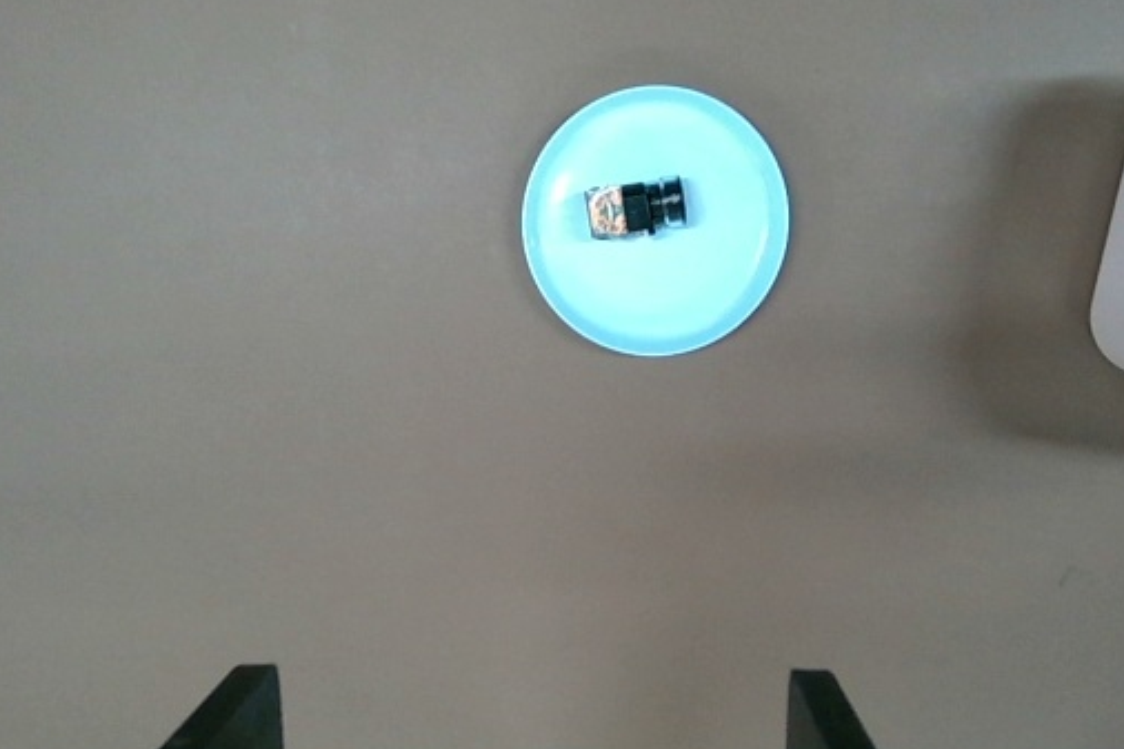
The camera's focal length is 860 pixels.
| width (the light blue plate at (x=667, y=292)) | 18.5 centimetres |
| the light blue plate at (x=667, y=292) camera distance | 62.1 centimetres |
